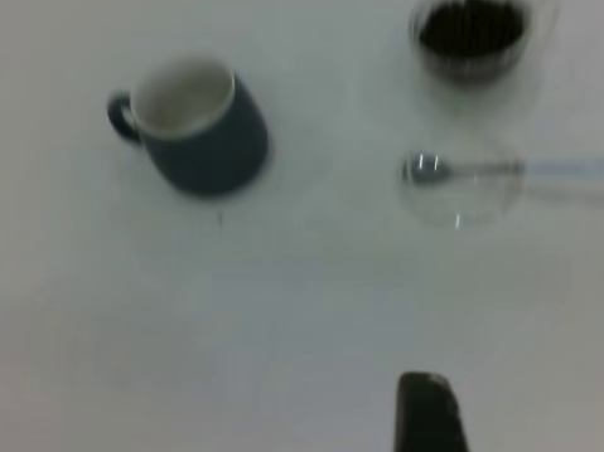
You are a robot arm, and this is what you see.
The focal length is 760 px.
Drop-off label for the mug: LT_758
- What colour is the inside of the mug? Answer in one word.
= White
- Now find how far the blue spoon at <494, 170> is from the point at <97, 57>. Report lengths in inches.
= 15.3
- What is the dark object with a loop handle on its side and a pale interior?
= A mug
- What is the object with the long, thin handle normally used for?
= It is normally used for scooping or stirring food and drinks.
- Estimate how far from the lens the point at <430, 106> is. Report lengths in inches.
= 23.9
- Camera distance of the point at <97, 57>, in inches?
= 28.5
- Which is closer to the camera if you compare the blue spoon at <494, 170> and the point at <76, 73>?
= blue spoon at <494, 170>
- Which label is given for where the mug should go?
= LT_758
